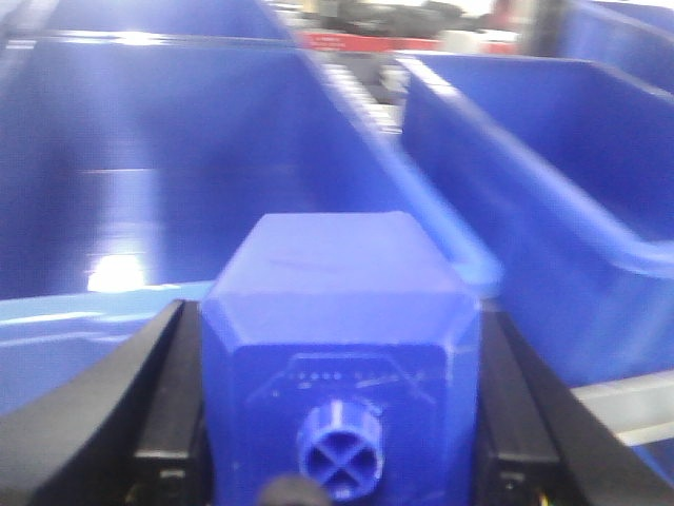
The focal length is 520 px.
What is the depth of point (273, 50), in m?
0.668
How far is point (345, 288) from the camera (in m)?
0.086
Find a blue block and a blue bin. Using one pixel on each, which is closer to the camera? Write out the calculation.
Blue block: at (337, 296), depth ≈ 8.3 cm
Blue bin: at (149, 170), depth ≈ 71.0 cm
Comparison: 8.3 < 71.0
Answer: blue block
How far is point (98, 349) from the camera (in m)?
0.280
